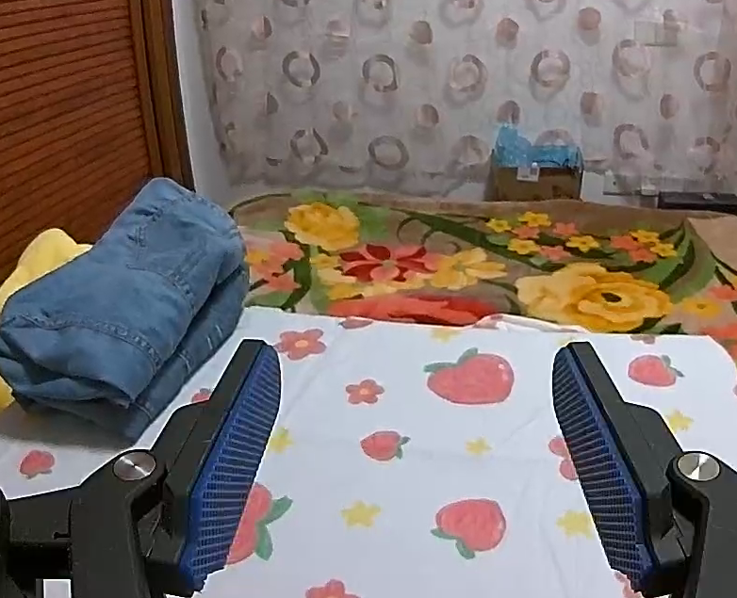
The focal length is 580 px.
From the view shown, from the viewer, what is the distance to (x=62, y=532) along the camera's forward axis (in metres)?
0.076

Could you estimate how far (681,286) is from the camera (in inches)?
42.09

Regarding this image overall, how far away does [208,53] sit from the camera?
2216mm

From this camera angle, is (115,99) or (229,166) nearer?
(115,99)

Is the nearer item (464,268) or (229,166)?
(464,268)

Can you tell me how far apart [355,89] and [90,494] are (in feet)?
7.301

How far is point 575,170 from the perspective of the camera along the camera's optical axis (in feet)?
6.260

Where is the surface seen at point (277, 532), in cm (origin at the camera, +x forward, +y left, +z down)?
(35.7, 5.9, 15.0)

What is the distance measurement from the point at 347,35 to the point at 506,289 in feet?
4.519

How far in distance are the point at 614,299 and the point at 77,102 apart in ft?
3.756

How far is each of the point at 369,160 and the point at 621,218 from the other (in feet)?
3.732

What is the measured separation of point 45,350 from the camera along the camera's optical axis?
403 millimetres

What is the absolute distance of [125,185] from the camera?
1.292m

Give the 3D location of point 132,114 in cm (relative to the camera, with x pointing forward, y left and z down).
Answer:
(129.1, 57.0, -41.9)

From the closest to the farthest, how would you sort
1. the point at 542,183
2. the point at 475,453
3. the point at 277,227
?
the point at 475,453 < the point at 277,227 < the point at 542,183

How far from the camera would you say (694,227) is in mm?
1318

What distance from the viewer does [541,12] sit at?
1.856 metres

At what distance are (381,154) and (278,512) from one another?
79.09 inches

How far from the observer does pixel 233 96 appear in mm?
2288

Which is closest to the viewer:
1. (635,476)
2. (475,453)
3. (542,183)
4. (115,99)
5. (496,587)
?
(635,476)

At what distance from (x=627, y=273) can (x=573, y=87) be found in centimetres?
110.0

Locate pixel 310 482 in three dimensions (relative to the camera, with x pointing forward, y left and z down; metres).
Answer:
(0.396, 0.041, 0.127)

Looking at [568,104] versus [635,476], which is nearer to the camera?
[635,476]
